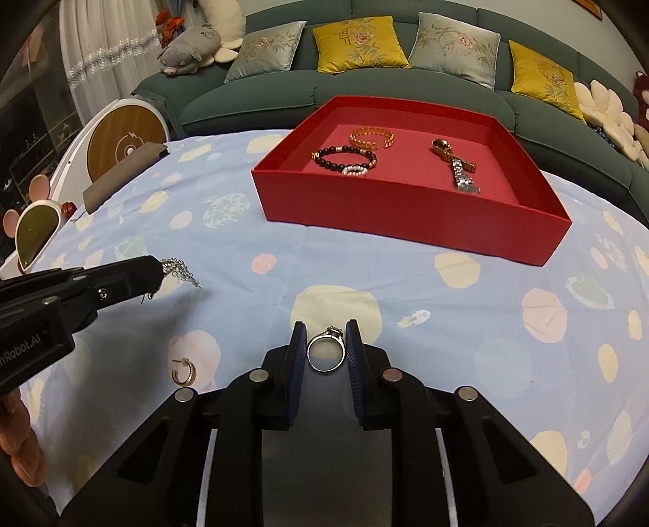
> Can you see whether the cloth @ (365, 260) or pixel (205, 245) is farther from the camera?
My answer is pixel (205, 245).
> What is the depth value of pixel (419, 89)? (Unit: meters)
The depth is 0.632 m.
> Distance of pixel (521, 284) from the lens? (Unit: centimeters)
Looks like 14.0 cm.
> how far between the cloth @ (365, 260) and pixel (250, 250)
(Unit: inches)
That's roughly 3.4 in.
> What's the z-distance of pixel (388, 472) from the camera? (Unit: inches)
Roughly 3.3 in.
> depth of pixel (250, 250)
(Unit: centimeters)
18.7 cm, roughly.
